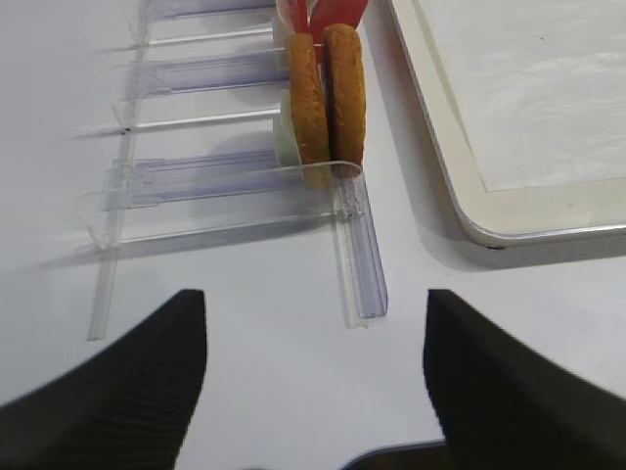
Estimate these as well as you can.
Q1. Quick one: how much further out is point [551, 155] than the bun halves @ [347, 96]?
[1] 87 mm [2] 56 mm [3] 23 mm [4] 36 mm
A1. [1]

Q2. I'd like the distance from the camera to point [292, 229].
[1] 514 mm [2] 330 mm [3] 802 mm [4] 1251 mm
A2. [2]

Q3. Which of point [105, 439] and point [124, 250] is the camera farther from?
[1] point [105, 439] [2] point [124, 250]
A3. [2]

Q4. How far is point [105, 439] located from point [378, 453]?
[1] 140 mm [2] 217 mm [3] 337 mm
A4. [2]

Q5. Of point [378, 453] and point [495, 345], is the latter farther from the camera?
[1] No [2] Yes
A5. [1]

Q6. What's the depth to point [150, 443]?
[1] 84 mm [2] 11 mm [3] 43 mm [4] 22 mm
A6. [1]

Q7. What's the spatial distance between point [551, 155] and the bun halves @ [347, 96]?
[1] 97 mm [2] 179 mm
A7. [2]

